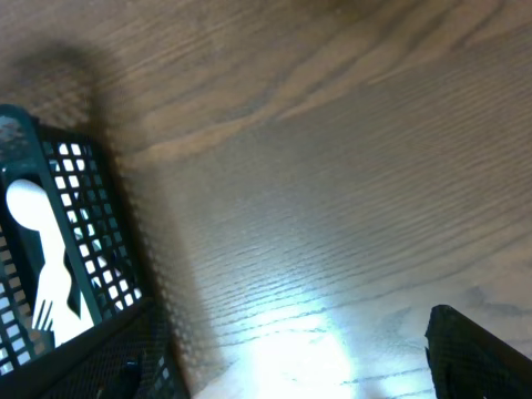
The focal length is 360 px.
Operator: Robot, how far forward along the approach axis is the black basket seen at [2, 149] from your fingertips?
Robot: 19.4 cm
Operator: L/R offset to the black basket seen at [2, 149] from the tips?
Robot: Left 22.8 cm
